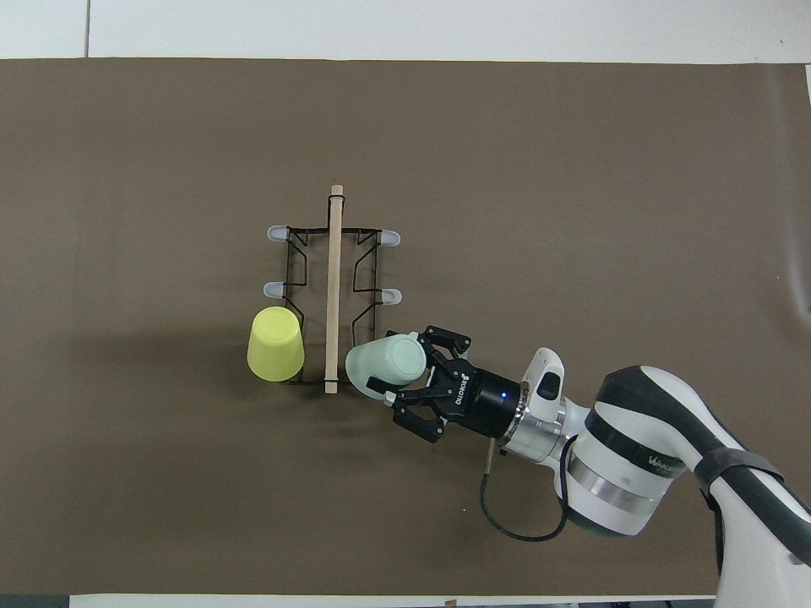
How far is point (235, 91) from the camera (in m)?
0.892
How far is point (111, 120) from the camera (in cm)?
88.8
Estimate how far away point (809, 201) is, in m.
0.876
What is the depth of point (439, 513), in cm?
82.1
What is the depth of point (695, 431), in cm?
50.7
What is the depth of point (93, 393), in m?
0.840
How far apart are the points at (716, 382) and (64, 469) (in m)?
0.948
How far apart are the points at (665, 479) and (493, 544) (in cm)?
31.9
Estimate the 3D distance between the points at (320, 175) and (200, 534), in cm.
55.3
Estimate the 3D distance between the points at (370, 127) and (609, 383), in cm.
51.3
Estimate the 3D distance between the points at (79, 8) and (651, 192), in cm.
93.1
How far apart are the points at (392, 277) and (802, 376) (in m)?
0.613
